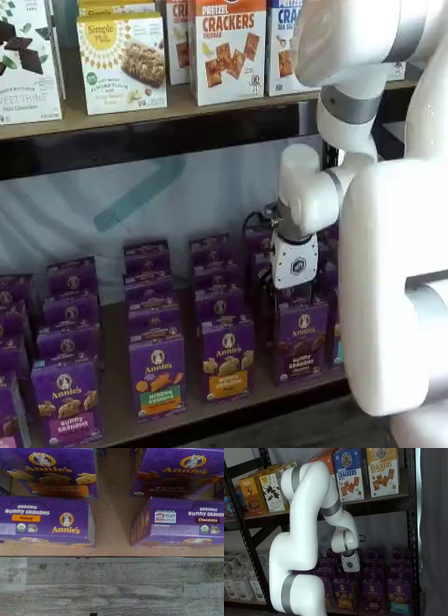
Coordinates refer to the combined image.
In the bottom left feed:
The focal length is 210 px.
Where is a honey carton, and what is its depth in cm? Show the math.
Location: (45, 517)
Edge pixels: (43, 538), (45, 497)
Span in the image = √((45 − 43)² + (538 − 497)²) = 41 px
Actual span ≈ 4.8 cm
Depth = focal length × actual span / span in the image = 210 × 4.8 / 41 = 24.6 cm
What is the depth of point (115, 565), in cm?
51.0
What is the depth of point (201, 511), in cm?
25.0
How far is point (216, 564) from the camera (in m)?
0.522
